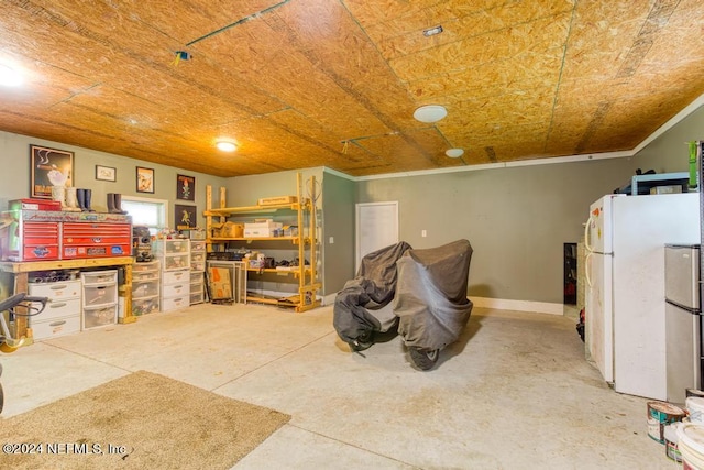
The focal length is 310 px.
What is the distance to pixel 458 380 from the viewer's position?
9.02 ft

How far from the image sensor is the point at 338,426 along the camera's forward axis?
6.77 feet

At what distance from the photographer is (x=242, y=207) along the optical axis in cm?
609

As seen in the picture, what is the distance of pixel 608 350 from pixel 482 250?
3152 mm

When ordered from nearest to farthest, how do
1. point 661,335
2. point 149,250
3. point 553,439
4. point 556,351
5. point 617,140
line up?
point 553,439
point 661,335
point 556,351
point 617,140
point 149,250

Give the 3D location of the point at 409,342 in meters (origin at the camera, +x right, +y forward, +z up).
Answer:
(0.53, 2.81, -0.98)

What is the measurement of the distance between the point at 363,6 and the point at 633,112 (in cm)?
329

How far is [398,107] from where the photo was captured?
3.20 m

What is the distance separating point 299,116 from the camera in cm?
343

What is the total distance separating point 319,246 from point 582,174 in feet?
14.9

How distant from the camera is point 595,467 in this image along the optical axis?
5.56 feet

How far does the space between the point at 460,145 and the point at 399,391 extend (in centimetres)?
344

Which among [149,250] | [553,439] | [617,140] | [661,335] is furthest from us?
[149,250]

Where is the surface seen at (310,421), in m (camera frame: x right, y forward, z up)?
(-0.28, 2.12, -1.28)

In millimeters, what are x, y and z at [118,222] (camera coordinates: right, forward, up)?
(-3461, 4578, 179)

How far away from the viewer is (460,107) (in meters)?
3.20

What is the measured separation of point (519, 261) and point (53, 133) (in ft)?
23.2

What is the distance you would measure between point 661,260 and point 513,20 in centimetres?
212

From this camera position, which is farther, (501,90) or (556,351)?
(556,351)

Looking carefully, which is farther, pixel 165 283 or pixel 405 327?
pixel 165 283

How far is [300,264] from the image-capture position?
5.27 m

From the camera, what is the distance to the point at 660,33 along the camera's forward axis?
201cm

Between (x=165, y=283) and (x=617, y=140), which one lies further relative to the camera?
(x=165, y=283)
